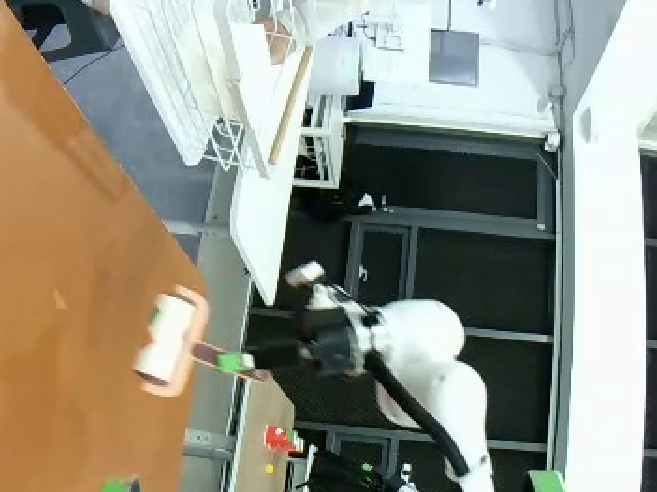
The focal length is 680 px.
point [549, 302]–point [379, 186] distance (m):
1.12
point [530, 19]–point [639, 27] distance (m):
1.20
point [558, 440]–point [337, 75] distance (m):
1.98
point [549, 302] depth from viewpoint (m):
3.41
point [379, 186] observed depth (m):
3.75
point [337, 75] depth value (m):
2.64
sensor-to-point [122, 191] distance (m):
0.93
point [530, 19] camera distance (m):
3.82
